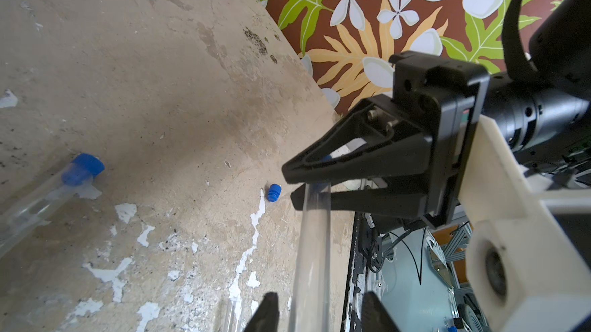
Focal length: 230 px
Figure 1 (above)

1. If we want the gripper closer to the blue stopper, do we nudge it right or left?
Left
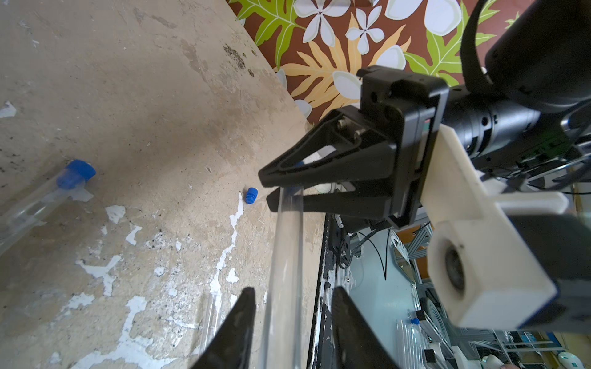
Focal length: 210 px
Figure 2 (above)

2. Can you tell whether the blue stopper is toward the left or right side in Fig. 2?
Left
